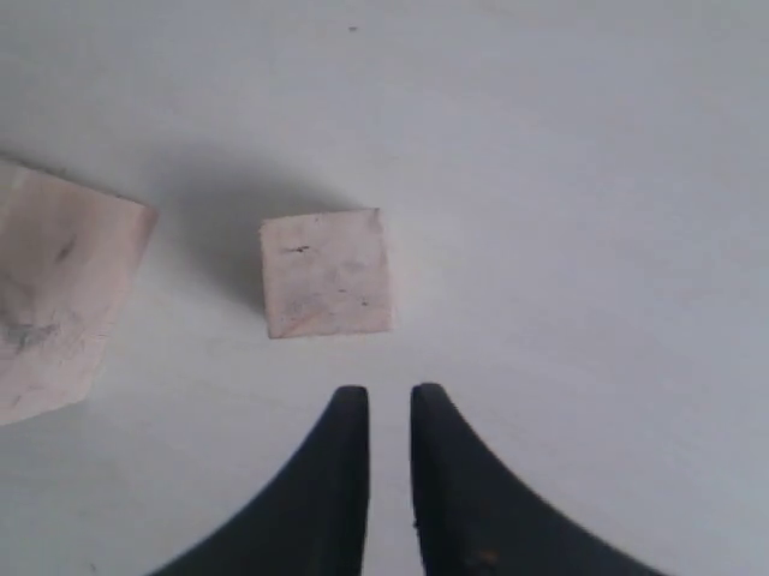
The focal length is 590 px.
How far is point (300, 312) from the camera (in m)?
0.184
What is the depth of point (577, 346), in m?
0.215
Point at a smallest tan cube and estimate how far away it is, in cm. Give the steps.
Position in the image: (325, 261)
Endpoints: (263, 279), (388, 269)
Span in the image = sqrt((388 - 263)^2 + (279 - 269)^2) = 125 px
Actual span ≈ 3.9 cm
Distance = focal length * actual span / span in the image = 590 * 3.9 / 125 = 18.4 cm
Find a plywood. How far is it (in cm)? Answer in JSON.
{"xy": [73, 240], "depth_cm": 18.4}
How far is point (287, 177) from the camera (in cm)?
22.6
